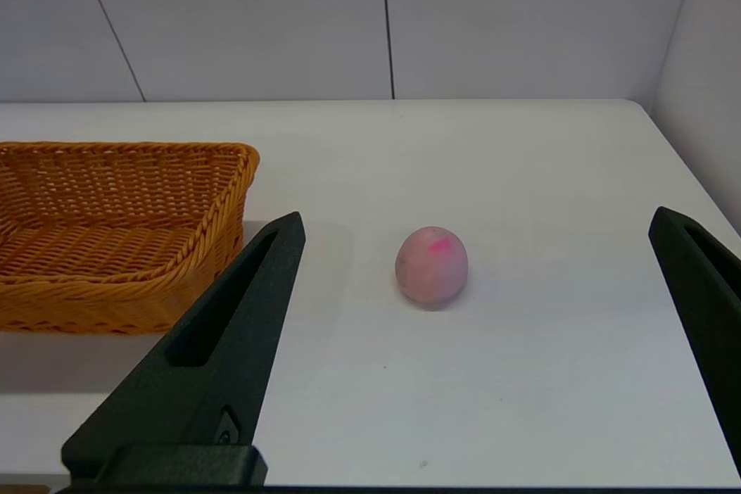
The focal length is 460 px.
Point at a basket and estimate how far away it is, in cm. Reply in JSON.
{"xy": [109, 234], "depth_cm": 42.8}
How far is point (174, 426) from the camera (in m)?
0.065
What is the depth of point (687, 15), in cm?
58.4
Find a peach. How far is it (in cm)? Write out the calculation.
Location: (431, 266)
Edges: (409, 300), (455, 234)
Span in pixels = √((455 - 409)² + (300 - 234)²) = 80 px
Actual span ≈ 6.1 cm
Distance from the camera = focal length × actual span / span in pixels = 460 × 6.1 / 80 = 35.1 cm
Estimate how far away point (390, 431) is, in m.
0.280
